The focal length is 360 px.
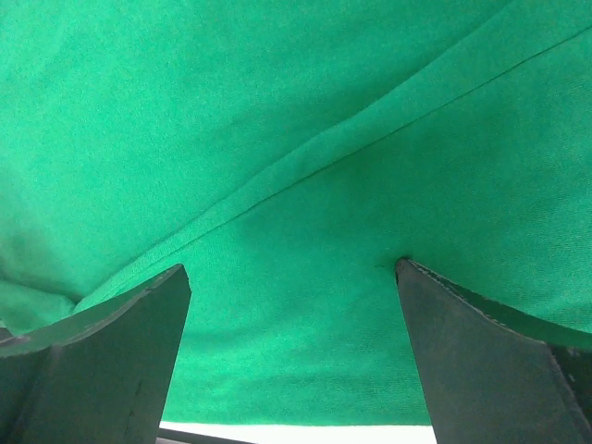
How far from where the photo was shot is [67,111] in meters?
0.219

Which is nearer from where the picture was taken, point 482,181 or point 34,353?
point 34,353

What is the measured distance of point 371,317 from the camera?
172 mm

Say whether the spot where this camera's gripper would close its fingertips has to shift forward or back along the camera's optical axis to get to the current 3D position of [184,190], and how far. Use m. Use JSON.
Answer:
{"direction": "forward", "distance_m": 0.049}

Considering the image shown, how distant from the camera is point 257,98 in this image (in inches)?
6.22

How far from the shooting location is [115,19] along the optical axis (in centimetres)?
17.8

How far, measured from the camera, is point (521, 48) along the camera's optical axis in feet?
0.360

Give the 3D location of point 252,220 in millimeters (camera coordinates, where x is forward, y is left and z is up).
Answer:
(182, 22, 2)

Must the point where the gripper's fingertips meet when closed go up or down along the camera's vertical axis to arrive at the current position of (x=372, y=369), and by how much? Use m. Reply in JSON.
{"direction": "down", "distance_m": 0.055}

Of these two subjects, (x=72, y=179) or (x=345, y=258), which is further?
(x=72, y=179)

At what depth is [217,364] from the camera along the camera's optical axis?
0.244m

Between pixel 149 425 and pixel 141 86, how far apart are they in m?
0.157

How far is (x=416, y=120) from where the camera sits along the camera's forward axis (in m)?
0.131

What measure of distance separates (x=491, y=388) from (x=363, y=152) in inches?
3.65

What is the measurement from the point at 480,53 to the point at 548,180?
0.154ft

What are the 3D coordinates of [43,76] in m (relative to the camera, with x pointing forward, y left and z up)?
(0.216, 0.150, 0.088)

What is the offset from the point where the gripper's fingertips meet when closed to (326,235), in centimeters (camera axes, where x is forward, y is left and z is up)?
(1.7, -1.5, 1.2)

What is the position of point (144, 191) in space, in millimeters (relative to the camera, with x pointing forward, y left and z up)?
(212, 88, 19)

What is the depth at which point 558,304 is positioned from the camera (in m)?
0.129

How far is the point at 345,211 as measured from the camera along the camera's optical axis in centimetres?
15.8

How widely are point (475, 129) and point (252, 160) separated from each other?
96mm

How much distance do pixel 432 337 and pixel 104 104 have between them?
202mm

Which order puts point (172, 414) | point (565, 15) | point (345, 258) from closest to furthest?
point (565, 15)
point (345, 258)
point (172, 414)

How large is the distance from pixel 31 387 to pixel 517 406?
0.090 meters

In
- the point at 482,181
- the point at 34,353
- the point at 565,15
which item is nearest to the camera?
the point at 34,353

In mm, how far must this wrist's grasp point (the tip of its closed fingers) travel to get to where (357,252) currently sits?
32
